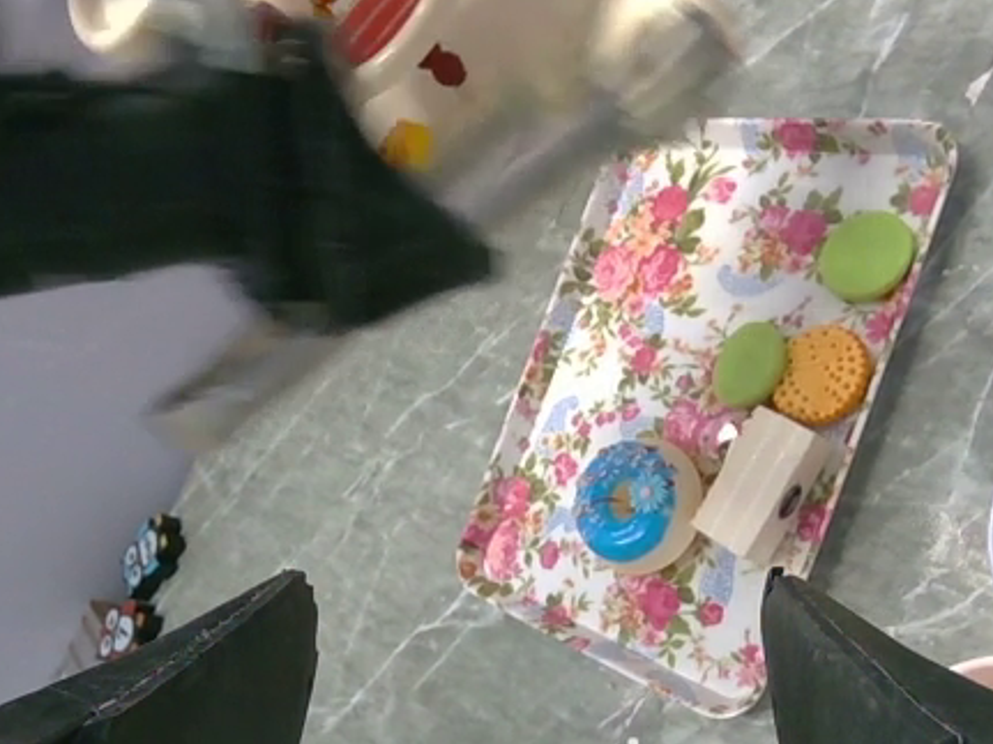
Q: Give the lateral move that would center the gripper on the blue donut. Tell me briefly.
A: Looks like 3.2 centimeters to the right.
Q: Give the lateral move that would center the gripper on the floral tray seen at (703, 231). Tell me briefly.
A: Looks like 7.6 centimeters to the right.
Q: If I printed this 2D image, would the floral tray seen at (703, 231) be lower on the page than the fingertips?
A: No.
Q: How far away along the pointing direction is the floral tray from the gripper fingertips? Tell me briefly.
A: Around 34.7 centimeters to go.
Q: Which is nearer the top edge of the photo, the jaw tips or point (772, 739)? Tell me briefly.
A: The jaw tips are closer to the top edge than point (772, 739).
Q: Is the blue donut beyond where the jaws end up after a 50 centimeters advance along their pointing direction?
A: No
